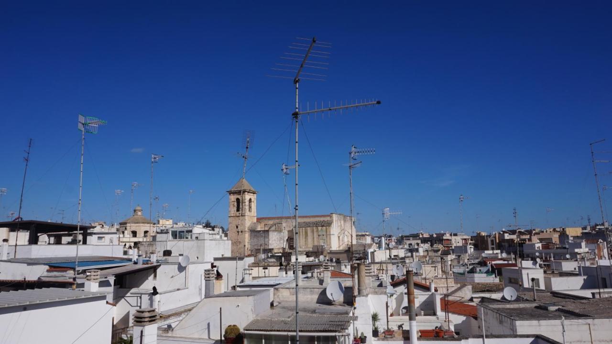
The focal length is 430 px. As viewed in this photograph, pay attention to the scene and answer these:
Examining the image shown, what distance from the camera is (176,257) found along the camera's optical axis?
95.7 feet

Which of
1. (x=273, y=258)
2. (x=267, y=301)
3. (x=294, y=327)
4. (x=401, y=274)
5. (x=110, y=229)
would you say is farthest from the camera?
(x=110, y=229)

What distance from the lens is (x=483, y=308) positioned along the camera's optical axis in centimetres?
1822

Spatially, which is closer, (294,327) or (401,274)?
(294,327)

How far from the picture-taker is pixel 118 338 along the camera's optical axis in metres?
15.4

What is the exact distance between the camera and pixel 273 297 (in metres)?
16.4

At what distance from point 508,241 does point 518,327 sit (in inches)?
2490

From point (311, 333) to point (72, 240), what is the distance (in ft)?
112

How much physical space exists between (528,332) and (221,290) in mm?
13108

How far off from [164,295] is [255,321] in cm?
969

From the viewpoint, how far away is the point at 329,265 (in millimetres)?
19969

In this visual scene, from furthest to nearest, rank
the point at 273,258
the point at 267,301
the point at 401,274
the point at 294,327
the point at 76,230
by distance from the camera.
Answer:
the point at 273,258, the point at 76,230, the point at 401,274, the point at 267,301, the point at 294,327

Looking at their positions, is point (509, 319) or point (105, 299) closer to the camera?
point (105, 299)

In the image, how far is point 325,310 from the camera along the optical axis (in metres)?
13.9

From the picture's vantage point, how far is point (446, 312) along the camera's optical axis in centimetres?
2100

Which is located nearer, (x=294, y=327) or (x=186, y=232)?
(x=294, y=327)

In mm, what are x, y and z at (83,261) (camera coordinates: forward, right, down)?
(23891, -12241, 4944)

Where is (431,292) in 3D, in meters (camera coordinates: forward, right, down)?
(23.44, 6.80, 6.50)

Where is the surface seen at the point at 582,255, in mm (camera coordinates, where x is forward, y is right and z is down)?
(46562, 29598, 8969)

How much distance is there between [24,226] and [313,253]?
2833cm

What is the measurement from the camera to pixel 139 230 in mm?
60719

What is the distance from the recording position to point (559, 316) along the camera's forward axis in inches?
623

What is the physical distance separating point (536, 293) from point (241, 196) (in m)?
43.0
